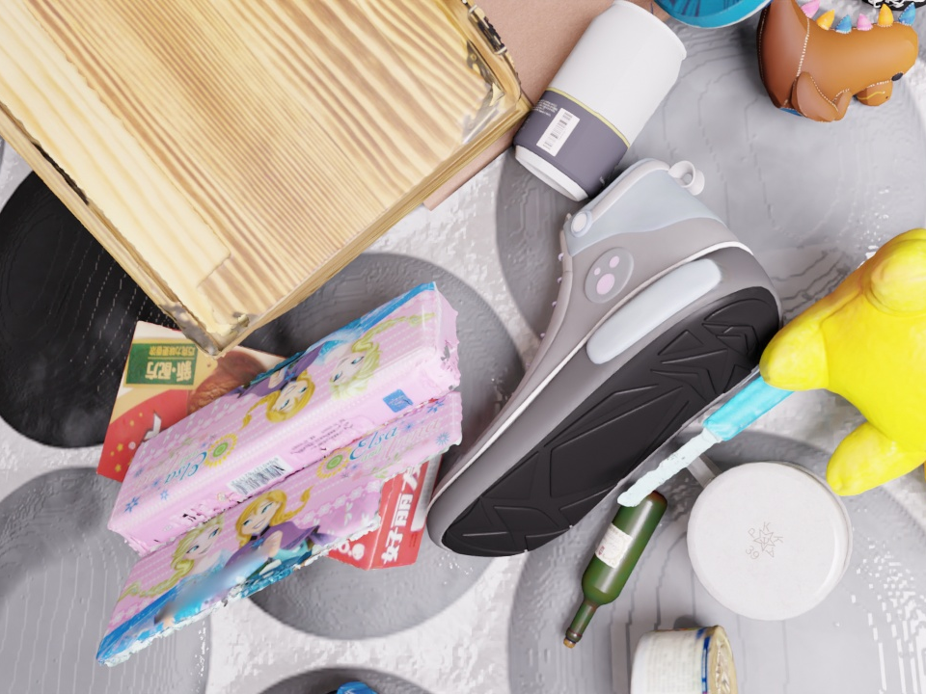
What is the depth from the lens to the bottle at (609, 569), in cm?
52.6
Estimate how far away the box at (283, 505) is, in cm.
49.0
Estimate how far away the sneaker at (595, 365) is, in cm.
53.7
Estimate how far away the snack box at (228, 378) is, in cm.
60.2
